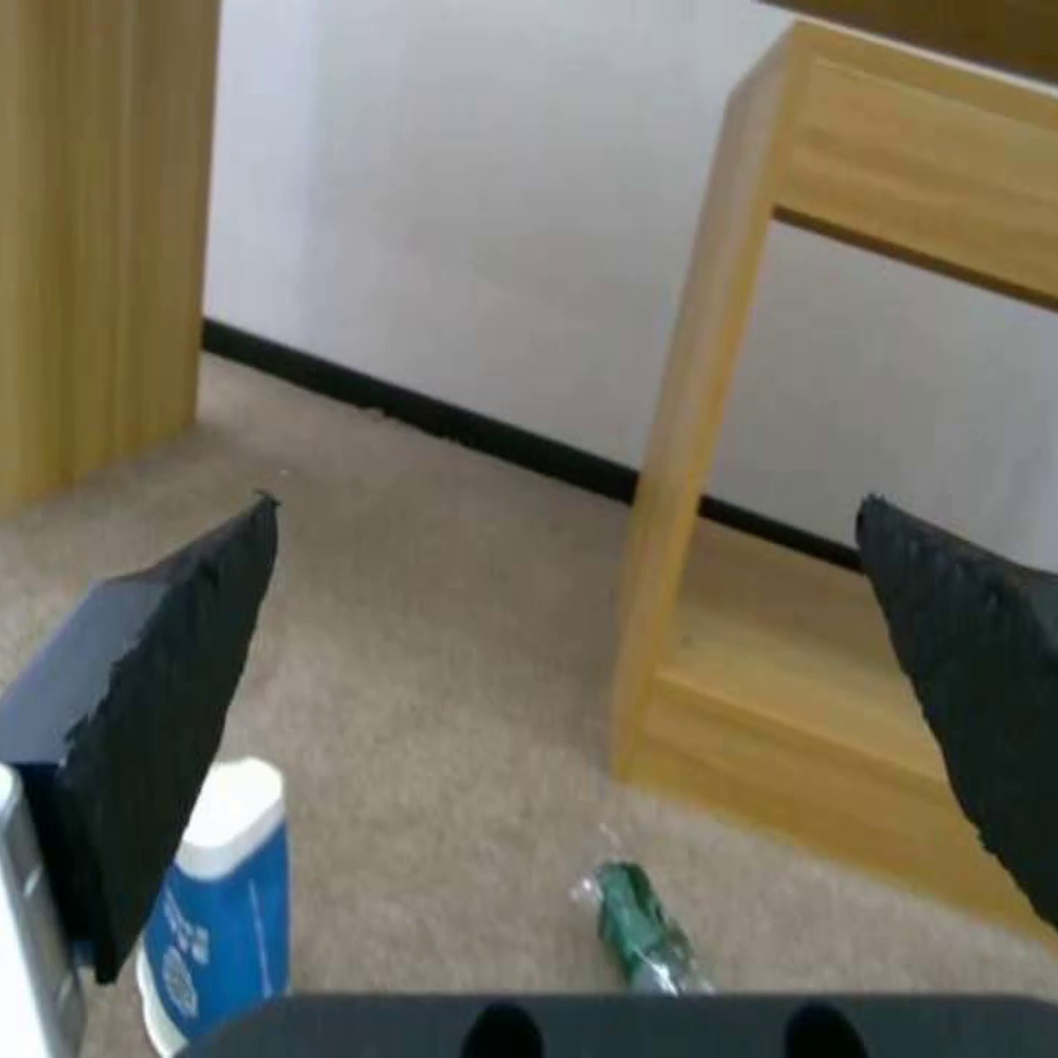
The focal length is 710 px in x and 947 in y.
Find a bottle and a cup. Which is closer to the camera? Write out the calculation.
Bottle: pixel (638, 927), depth ~ 46.9 cm
Cup: pixel (216, 895), depth ~ 35.6 cm
Compare the depths: 35.6 < 46.9
Closer: cup
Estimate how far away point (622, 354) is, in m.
1.204
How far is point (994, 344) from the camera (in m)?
1.106
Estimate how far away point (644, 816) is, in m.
0.643
